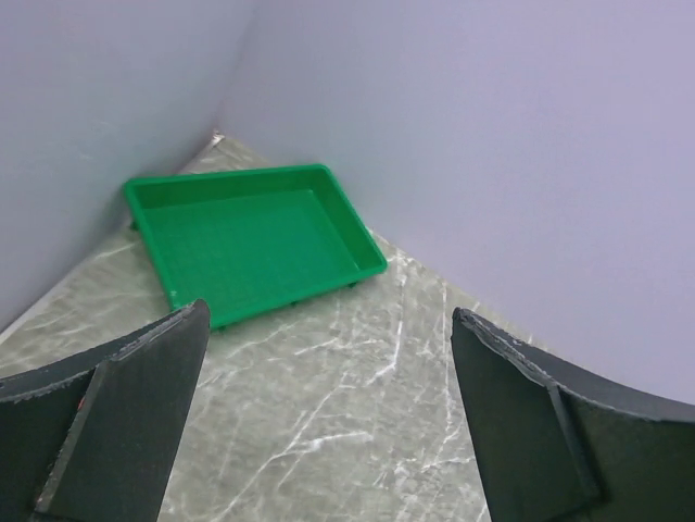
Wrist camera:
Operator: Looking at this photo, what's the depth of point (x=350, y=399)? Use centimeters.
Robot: I'd estimate 64.6 centimeters.
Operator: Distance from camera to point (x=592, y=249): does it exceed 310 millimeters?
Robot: Yep.
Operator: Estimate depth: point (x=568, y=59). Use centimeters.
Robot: 58.1 centimeters.
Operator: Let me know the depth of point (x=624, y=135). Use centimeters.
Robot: Approximately 62.1 centimeters.
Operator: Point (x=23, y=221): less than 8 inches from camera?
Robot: Nope.
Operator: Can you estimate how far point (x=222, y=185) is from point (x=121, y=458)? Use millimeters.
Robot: They're about 650 millimeters apart.
